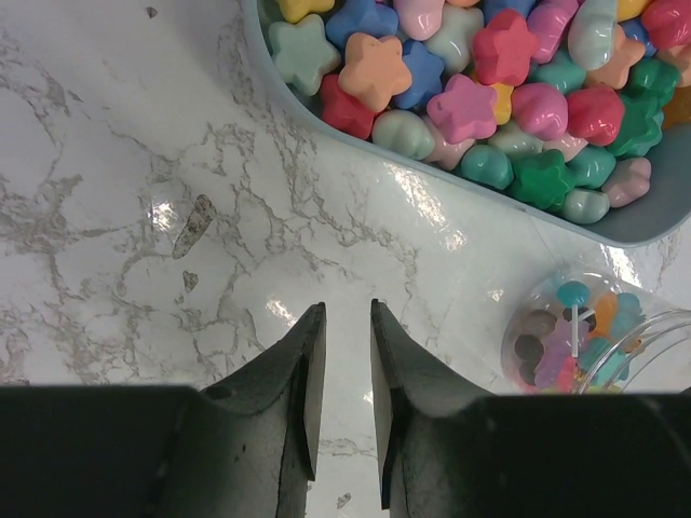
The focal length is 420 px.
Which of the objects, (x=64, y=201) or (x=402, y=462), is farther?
(x=64, y=201)

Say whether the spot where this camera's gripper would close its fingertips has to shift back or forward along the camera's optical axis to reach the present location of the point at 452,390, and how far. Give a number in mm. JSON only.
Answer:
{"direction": "back", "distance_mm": 75}

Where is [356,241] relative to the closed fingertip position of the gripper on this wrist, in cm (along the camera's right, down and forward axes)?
(0.4, -2.7, 3.1)

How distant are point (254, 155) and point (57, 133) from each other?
6.3cm

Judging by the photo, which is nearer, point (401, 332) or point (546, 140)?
point (401, 332)

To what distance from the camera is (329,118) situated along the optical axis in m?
0.14

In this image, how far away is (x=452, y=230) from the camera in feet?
0.63

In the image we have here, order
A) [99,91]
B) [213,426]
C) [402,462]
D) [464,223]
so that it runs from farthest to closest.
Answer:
1. [464,223]
2. [99,91]
3. [402,462]
4. [213,426]

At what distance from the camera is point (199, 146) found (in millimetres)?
151

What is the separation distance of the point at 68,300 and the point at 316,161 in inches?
4.17

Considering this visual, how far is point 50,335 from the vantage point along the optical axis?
0.16 metres

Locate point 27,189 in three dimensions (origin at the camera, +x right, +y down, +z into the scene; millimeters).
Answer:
(-108, -24, 140)

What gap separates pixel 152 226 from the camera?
155 mm

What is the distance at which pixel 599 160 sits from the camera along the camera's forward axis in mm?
178

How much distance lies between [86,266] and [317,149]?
0.10m

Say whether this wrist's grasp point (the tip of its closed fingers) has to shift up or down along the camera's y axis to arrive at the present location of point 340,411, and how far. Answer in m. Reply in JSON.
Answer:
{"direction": "down", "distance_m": 0.056}

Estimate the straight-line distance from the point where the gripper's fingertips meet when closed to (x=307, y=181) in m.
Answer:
0.05

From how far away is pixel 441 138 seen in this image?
0.15 m

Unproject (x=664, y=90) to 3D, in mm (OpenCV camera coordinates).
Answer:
(125, -68, 168)

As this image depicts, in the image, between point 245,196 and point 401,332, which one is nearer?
point 401,332

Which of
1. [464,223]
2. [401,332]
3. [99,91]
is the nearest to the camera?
[401,332]

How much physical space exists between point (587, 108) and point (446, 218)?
0.07m

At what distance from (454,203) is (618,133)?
0.229ft

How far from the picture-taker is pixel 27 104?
132mm

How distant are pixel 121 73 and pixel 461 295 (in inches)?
6.50

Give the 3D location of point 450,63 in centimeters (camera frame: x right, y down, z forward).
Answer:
(3.5, -6.9, 14.7)

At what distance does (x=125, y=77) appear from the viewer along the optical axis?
0.450ft
